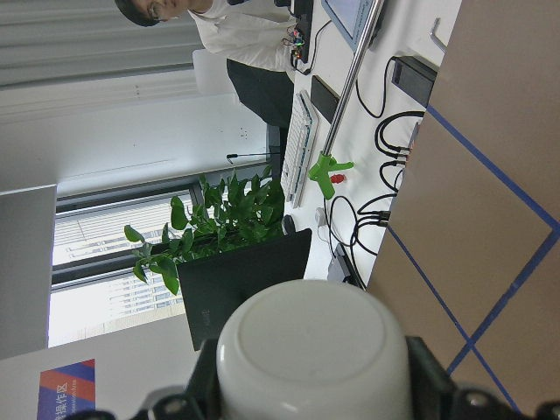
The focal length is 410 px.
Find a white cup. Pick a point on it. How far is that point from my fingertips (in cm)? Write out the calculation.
Where the fingertips would meet: pixel (311, 356), depth ≈ 16.0 cm
White cup: pixel (311, 349), depth ≈ 11.4 cm
Ahead = object depth - fingertip depth = 11.4 - 16.0 = -4.6 cm
Right of the fingertips ≈ -0.3 cm
Down from the fingertips ≈ -1.9 cm
Straight-line distance = √(ahead² + right² + down²) = √((-4.6)² + (-0.3)² + (-1.9)²) = 5.0 cm
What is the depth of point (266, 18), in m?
1.38
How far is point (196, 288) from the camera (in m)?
0.95
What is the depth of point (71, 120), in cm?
338.2
